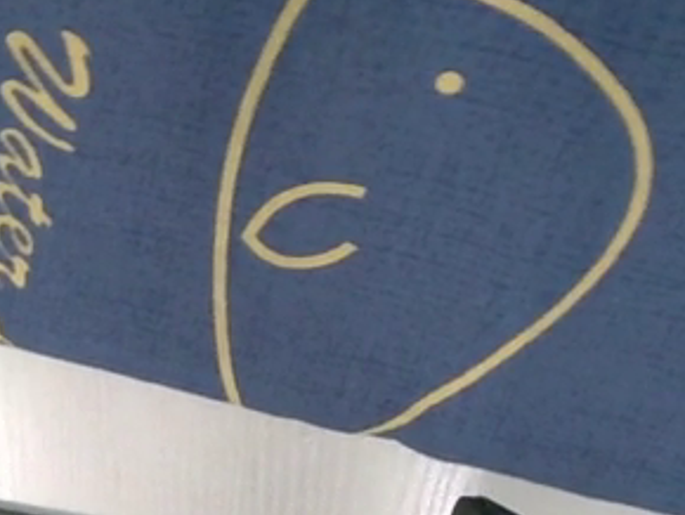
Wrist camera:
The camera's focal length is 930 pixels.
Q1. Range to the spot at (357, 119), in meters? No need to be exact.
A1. approx. 0.26 m

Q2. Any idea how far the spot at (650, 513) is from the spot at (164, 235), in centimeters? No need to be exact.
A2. approx. 19 cm

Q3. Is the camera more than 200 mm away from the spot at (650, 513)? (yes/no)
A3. yes

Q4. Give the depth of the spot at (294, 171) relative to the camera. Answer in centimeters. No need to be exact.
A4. approx. 27 cm

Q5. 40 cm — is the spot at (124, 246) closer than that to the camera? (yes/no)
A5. yes

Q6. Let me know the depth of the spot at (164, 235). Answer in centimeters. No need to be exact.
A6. approx. 28 cm

